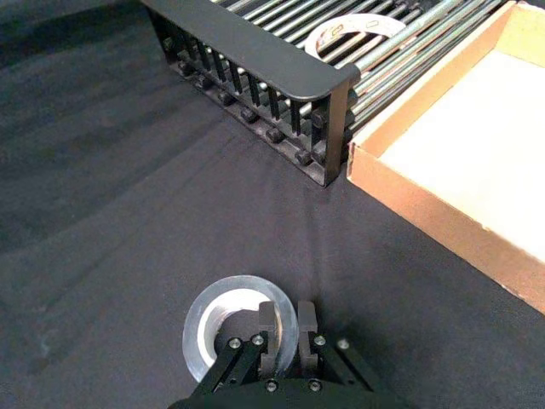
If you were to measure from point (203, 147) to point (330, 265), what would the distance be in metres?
0.142

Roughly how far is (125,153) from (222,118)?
0.087 meters

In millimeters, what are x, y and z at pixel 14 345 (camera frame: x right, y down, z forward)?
(-158, 83, 202)

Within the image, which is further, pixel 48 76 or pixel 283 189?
pixel 48 76

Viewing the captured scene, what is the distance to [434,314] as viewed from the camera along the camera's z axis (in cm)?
18.4

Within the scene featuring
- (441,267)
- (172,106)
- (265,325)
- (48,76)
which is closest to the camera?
(265,325)

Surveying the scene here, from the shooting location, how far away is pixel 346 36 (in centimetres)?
31.8

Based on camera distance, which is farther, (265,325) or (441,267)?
(441,267)

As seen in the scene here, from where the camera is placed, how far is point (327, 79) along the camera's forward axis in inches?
6.62

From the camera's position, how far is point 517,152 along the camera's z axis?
232mm

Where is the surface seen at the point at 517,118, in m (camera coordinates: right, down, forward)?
(0.181, -0.068, 0.248)

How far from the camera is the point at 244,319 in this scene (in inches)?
7.49

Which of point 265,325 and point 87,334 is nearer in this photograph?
point 265,325

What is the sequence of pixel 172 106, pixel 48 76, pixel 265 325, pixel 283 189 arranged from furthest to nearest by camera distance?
pixel 48 76 → pixel 172 106 → pixel 283 189 → pixel 265 325

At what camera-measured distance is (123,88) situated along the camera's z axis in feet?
1.080

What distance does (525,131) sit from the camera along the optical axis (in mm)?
241

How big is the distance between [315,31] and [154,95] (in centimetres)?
16.0

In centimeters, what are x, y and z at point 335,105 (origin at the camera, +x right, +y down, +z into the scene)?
(3.2, -5.5, 17.7)

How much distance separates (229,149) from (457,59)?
0.606 feet

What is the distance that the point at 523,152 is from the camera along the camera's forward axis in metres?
0.231

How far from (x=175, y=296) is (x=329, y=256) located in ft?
0.324

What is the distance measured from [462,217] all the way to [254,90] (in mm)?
164

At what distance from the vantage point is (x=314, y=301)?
19.5 cm
